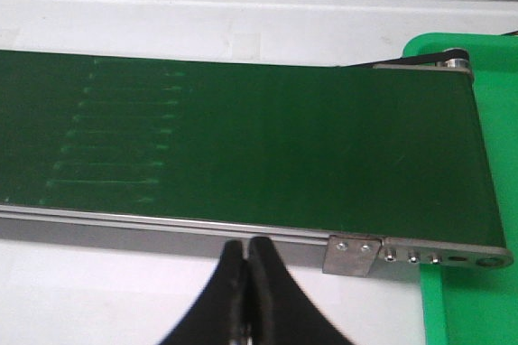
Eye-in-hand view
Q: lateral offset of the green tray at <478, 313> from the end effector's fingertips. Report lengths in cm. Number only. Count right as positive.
16.5
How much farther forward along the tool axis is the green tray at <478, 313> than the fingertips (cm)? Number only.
16.6
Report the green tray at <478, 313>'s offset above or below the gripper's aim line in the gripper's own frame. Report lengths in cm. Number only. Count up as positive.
-15.2
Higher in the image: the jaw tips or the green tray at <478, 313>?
the jaw tips
